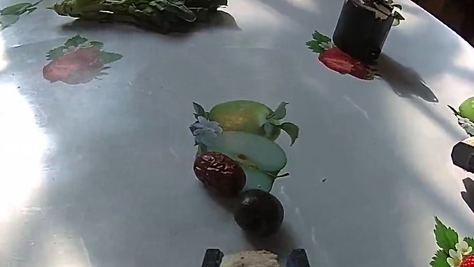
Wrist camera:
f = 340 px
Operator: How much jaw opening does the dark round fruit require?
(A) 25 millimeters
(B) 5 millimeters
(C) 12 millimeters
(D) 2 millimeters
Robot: A
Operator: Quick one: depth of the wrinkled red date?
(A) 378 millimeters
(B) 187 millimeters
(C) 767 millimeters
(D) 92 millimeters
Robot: B
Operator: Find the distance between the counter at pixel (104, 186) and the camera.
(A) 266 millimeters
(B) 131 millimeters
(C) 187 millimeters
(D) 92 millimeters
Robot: C
